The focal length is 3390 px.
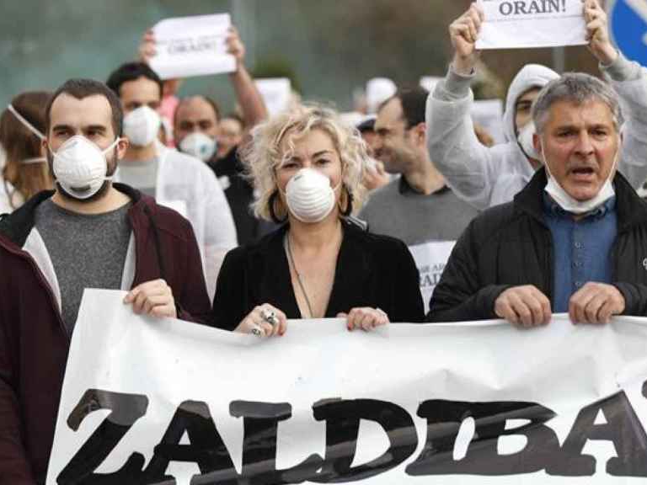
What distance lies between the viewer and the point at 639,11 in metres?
19.0

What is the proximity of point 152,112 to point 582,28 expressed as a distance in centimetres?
461

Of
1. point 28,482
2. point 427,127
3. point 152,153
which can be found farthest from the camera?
point 152,153

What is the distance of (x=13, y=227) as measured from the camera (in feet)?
33.3

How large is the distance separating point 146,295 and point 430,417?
3.06 ft

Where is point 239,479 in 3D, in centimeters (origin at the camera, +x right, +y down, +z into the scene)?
(-25, 71, 1008)

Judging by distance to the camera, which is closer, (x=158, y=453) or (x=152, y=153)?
(x=158, y=453)

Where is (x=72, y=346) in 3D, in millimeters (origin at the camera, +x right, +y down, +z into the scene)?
(-738, 306, 9982)

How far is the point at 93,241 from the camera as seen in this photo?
1029 cm

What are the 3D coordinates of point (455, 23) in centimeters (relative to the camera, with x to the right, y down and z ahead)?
(42, -70, 1081)

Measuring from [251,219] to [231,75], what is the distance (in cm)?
163

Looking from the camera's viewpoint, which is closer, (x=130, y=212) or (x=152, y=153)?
(x=130, y=212)

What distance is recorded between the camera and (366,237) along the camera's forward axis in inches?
426

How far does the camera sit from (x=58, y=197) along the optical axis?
34.1ft

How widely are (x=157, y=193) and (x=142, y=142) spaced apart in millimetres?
593

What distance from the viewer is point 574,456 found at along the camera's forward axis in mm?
9839

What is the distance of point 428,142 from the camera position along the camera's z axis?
12.2 meters

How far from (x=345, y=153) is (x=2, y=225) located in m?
1.30

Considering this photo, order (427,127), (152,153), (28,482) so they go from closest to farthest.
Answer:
(28,482)
(427,127)
(152,153)

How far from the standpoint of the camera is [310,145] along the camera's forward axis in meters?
10.9

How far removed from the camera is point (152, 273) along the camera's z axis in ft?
33.7

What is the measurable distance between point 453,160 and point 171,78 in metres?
7.27
